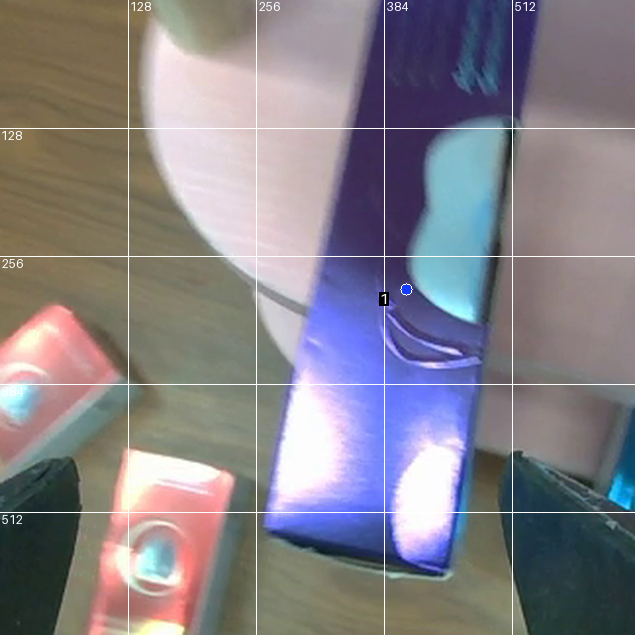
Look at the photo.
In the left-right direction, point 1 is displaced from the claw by 3 centimeters right.
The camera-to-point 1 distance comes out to 17 centimeters.
